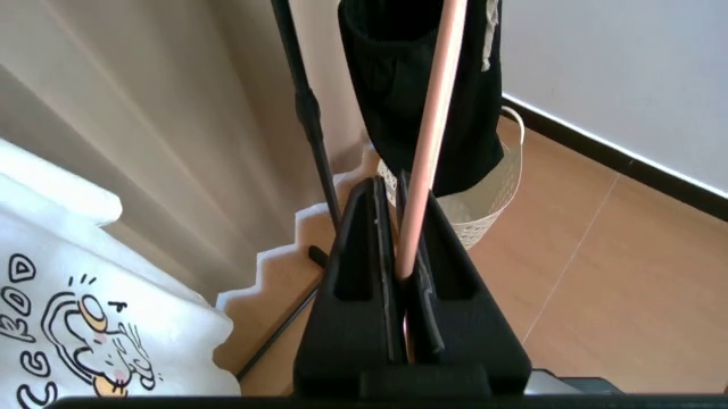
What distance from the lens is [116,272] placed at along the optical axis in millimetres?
496

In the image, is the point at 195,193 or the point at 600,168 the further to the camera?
the point at 600,168

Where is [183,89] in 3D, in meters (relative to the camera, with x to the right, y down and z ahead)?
(-0.315, -0.207, 0.655)

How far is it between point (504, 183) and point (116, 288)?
3.360ft

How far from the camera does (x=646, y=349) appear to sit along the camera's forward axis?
1116 mm

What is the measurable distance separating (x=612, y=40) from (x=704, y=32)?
22.2 centimetres

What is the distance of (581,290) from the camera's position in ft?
4.057

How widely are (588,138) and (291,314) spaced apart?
1.326 metres

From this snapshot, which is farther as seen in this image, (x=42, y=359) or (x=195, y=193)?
(x=195, y=193)

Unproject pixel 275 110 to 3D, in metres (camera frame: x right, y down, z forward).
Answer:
(-0.200, -0.223, 0.870)

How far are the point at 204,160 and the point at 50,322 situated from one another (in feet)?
1.487

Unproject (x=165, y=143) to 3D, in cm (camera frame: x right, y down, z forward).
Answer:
(-37.0, -11.7, 69.8)

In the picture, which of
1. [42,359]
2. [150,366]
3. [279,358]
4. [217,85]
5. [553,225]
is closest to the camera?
[42,359]

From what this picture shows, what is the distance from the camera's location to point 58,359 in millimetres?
390

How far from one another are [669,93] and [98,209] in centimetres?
158.8

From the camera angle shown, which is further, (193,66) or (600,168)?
(600,168)

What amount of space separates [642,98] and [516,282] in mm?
772

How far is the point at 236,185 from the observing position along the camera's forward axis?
90.5 cm

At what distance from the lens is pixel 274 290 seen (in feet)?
3.781

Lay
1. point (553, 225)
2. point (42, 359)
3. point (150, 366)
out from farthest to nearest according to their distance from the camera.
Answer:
point (553, 225) → point (150, 366) → point (42, 359)

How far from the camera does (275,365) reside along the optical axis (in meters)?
1.031

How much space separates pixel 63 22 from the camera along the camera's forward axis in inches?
18.39

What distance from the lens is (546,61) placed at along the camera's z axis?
1.397 meters
